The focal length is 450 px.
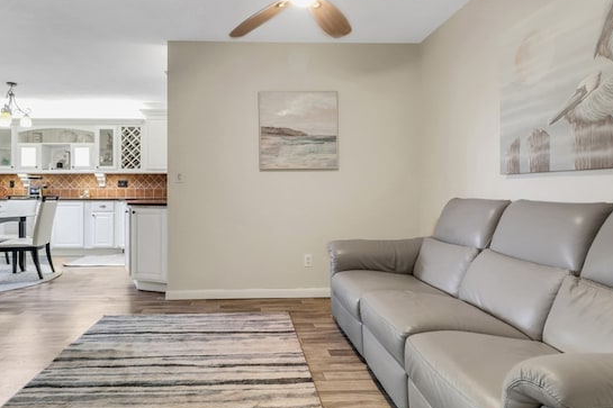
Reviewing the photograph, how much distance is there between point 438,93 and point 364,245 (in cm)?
165

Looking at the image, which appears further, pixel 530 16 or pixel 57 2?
pixel 57 2

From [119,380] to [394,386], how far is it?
4.83ft

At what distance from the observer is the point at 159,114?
24.7 feet

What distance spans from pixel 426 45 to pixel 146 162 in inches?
206

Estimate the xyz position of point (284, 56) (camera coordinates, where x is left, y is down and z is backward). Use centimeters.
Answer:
(22, -144, -440)

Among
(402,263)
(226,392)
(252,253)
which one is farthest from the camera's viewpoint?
(252,253)

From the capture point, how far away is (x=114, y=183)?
26.4 feet

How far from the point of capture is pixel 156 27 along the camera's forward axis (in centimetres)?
394

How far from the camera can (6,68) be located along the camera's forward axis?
5.14 meters

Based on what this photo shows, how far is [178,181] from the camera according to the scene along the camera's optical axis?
430cm

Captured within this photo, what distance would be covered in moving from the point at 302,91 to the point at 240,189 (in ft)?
3.73

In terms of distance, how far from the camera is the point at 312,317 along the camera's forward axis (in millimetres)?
3700

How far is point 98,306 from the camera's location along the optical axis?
4.05m

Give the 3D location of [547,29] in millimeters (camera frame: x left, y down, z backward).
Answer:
(-1337, -967, -2501)

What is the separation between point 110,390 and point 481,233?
2.24m

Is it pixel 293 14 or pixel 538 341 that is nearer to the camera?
pixel 538 341

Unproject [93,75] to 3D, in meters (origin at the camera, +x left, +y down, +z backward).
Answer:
(2.62, -1.58, -5.52)

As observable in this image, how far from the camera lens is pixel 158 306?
408 cm

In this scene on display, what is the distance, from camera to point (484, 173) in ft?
10.7

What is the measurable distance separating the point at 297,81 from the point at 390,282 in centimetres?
238

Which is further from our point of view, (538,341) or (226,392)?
(226,392)

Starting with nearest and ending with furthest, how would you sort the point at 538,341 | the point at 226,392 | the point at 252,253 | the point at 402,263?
the point at 538,341
the point at 226,392
the point at 402,263
the point at 252,253
